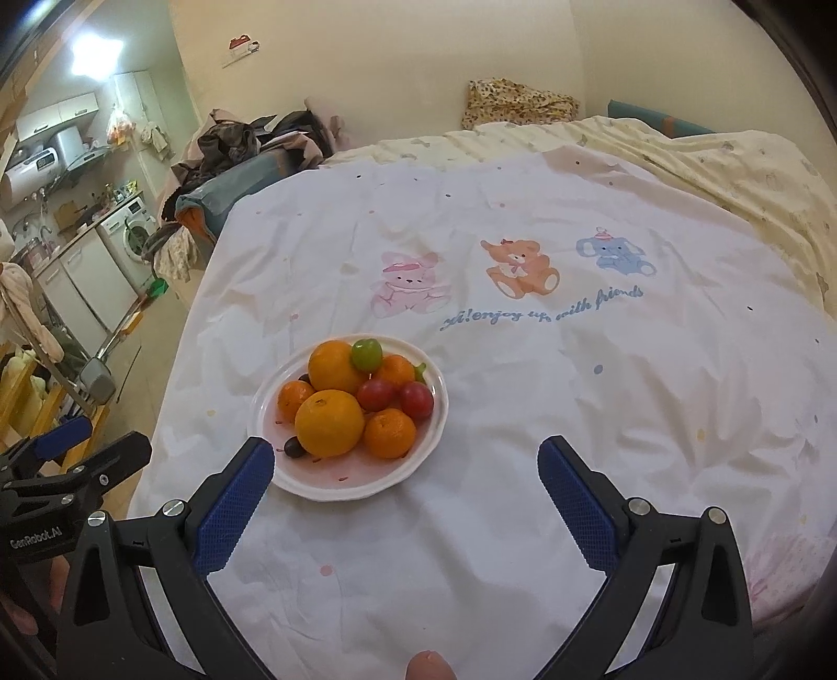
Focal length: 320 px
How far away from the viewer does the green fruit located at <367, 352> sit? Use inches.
About 12.0 inches.
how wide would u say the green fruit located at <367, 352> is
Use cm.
Best guess: 3.1 centimetres.
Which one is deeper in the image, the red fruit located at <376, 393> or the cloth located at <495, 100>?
I'd go with the cloth.
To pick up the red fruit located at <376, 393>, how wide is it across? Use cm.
It's about 3.0 centimetres across.
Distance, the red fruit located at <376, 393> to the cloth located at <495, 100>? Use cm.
Just about 161.3 centimetres.
